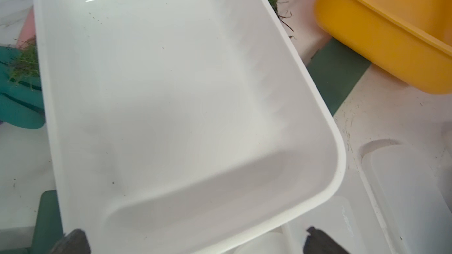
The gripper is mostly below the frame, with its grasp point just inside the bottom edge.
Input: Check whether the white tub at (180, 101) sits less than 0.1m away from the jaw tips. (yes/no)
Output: no
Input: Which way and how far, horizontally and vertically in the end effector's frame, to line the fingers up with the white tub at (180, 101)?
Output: left: 0.026m; down: 0.023m
